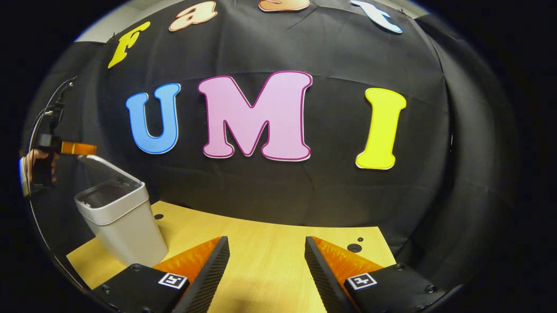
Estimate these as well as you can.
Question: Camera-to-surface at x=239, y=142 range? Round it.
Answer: 50 centimetres

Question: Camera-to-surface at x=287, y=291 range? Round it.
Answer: 29 centimetres

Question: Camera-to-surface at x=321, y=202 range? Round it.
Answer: 56 centimetres

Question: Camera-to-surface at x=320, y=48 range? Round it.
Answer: 40 centimetres

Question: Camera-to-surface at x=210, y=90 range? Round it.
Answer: 46 centimetres

